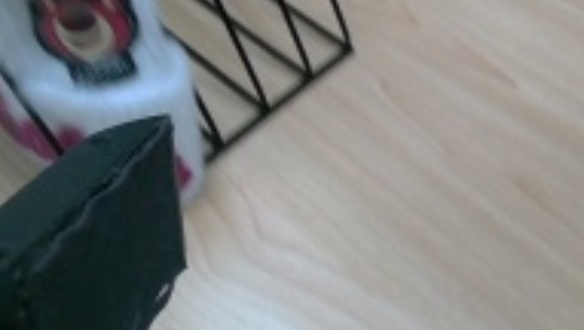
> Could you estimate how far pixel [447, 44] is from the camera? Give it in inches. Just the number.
15
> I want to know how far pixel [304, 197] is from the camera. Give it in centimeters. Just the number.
32
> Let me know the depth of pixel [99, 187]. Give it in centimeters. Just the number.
8
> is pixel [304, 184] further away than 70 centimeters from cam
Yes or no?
no
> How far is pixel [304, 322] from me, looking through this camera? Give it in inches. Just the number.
11
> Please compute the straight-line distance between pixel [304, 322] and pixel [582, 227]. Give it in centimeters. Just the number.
14
